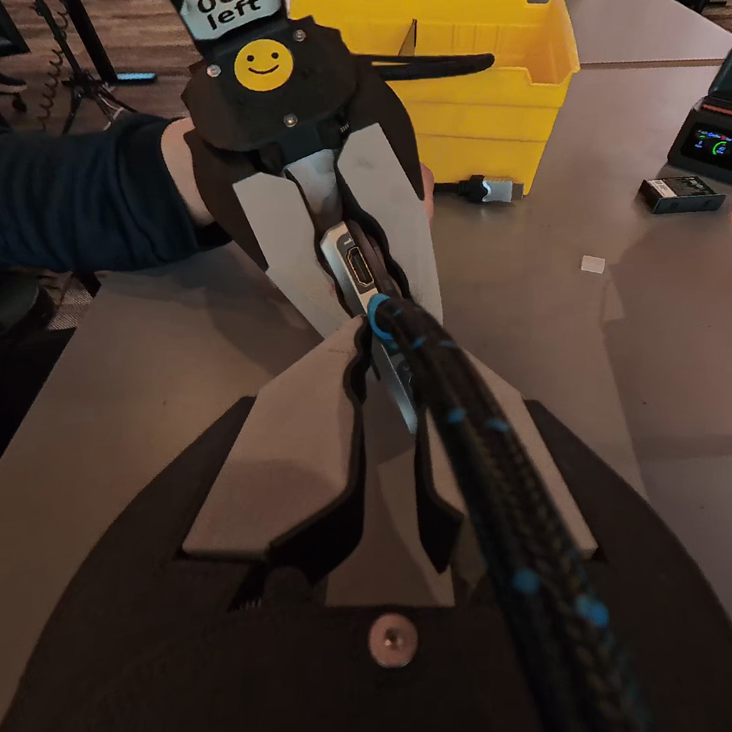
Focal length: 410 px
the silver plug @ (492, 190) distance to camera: 345 millimetres
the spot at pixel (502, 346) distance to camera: 263 millimetres
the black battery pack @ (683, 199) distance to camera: 326 millimetres
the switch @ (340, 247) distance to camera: 155 millimetres
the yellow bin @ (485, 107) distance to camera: 303 millimetres
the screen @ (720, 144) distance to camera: 341 millimetres
